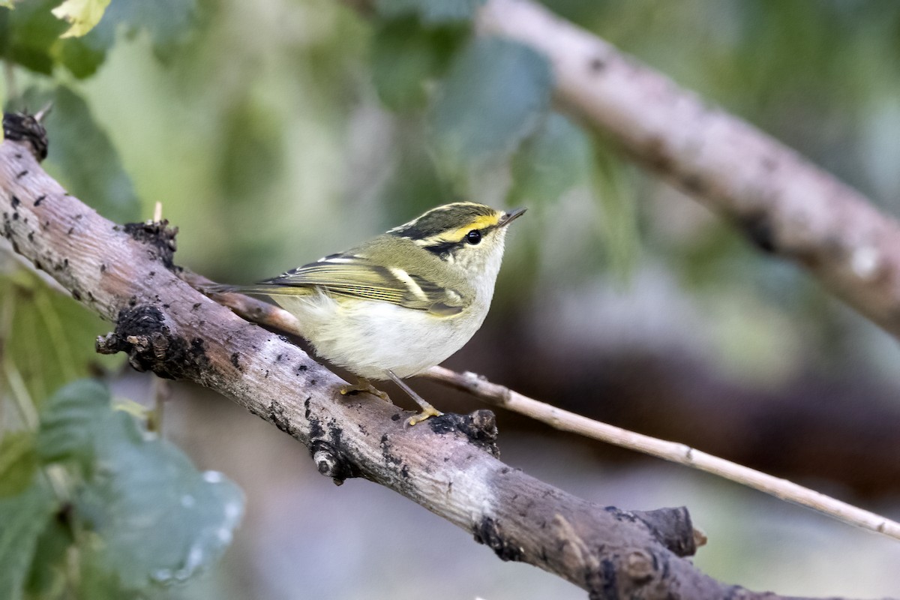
In camera coordinates, the bird at x=399, y=296 has a depth of 376 mm.
The blurred leaf at x=138, y=492 measures 40 mm across.
The longest side of the blurred leaf at x=138, y=492 is approximately 66 mm.
Width-wise, the bird at x=399, y=296 comes in at 51 mm.
